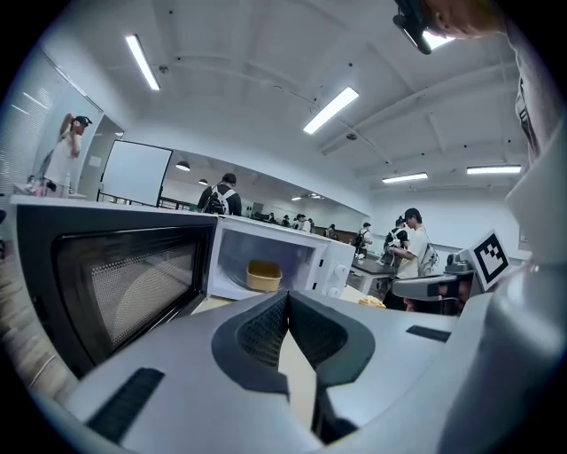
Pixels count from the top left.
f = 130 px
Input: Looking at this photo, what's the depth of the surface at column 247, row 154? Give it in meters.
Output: 2.68
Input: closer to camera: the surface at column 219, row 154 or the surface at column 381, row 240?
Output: surface at column 219, row 154
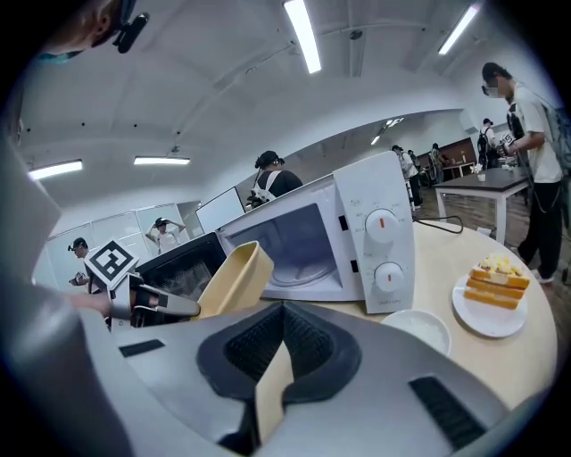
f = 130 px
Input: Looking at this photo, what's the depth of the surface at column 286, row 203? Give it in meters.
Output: 0.23
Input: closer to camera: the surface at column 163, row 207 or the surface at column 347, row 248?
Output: surface at column 347, row 248
